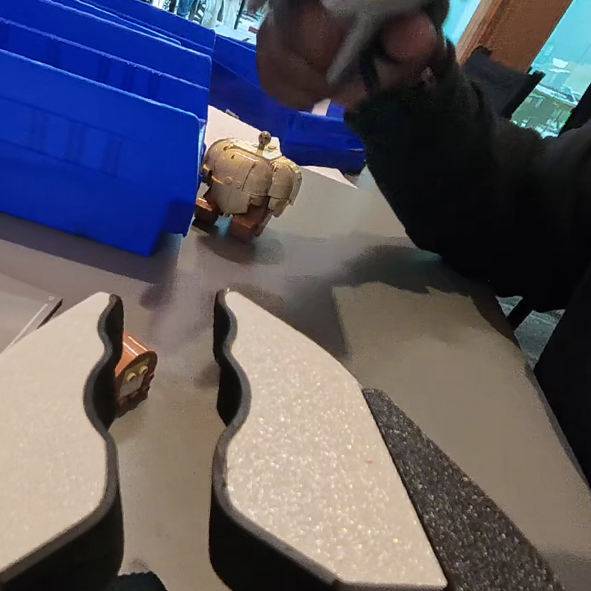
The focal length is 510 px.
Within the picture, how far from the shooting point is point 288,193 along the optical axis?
423mm

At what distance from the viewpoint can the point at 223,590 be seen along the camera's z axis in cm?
17.5

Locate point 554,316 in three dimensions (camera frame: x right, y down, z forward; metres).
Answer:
(0.327, 0.035, 0.795)

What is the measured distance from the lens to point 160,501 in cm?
19.3

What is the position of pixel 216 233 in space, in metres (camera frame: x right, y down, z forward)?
(-0.070, -0.050, 0.420)

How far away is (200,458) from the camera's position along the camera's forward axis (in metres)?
0.221

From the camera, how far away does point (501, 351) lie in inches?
17.64

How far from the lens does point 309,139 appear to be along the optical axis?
2.757 feet

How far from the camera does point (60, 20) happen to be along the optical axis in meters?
0.429

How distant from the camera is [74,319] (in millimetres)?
104

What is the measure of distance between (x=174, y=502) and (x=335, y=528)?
5.81 inches

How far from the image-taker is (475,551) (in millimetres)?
71

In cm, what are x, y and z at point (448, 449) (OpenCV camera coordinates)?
(8.0, 8.8, 30.9)
